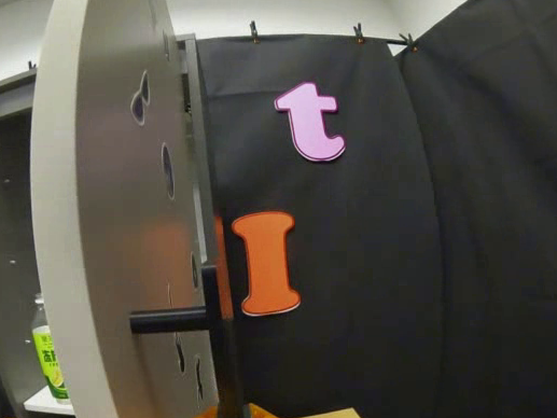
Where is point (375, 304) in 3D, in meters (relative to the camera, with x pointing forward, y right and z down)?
(0.845, 0.262, 0.275)

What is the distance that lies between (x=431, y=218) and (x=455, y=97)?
15.14 inches

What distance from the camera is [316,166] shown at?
2.893ft

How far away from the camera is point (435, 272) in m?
0.863

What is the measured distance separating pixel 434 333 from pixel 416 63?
2.937 ft

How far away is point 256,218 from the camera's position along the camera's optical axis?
33.18 inches

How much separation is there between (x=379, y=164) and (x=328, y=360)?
1.985 feet

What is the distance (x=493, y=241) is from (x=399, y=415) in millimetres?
628

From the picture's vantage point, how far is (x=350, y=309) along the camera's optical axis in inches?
33.02

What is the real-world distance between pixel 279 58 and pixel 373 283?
0.760m

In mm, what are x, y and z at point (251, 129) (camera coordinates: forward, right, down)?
(880, -66, -238)

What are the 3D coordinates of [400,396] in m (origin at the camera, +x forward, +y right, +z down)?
(0.817, 0.382, 0.599)

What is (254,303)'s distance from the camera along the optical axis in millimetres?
815

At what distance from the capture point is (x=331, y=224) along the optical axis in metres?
0.864

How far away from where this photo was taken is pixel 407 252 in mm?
866

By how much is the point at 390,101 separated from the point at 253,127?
0.411 m

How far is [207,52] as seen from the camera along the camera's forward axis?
36.38 inches

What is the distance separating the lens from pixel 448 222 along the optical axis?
0.865 metres
